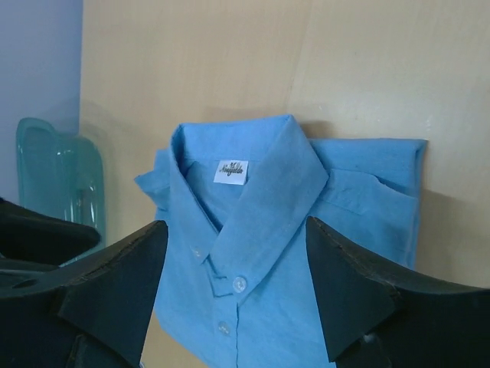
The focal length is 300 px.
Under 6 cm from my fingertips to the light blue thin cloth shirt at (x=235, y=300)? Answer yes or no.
no
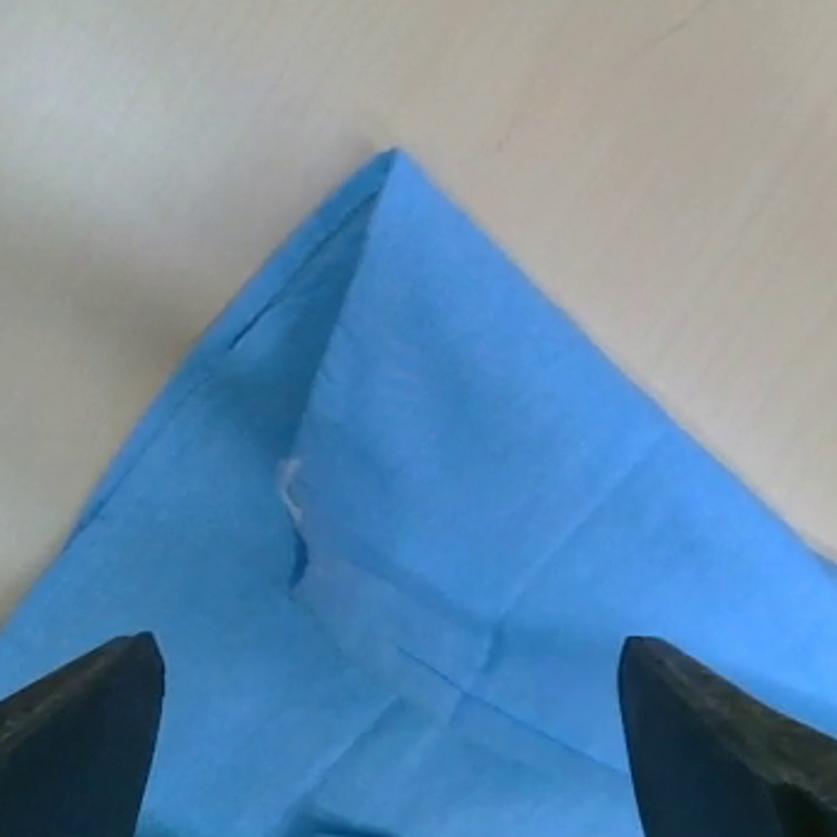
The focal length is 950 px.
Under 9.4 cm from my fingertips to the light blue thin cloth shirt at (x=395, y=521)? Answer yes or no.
yes
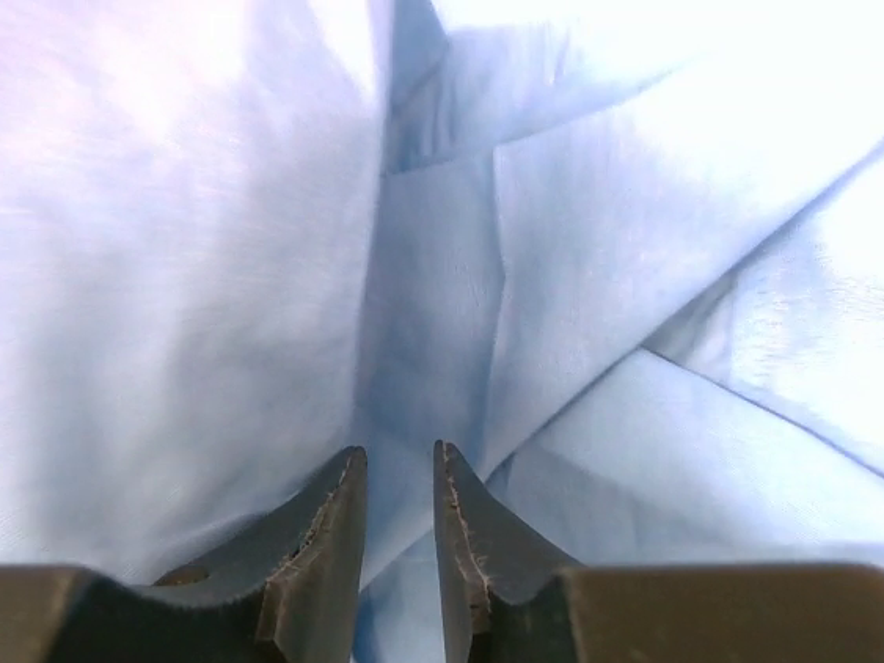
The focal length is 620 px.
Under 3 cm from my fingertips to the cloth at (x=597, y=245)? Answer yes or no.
no
